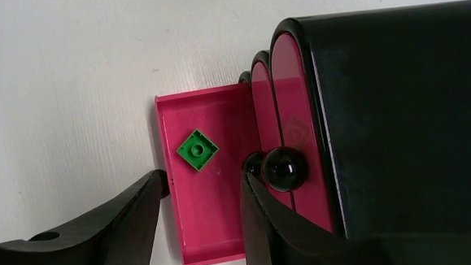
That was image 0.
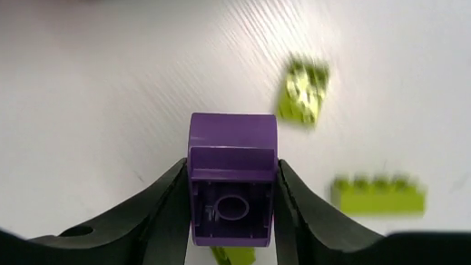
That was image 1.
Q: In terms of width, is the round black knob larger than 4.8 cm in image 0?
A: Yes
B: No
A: B
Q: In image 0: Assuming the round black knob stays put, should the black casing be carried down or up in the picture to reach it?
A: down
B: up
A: A
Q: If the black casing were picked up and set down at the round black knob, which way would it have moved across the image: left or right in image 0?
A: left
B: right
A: A
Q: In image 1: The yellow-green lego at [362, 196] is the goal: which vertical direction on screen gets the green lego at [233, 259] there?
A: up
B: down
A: A
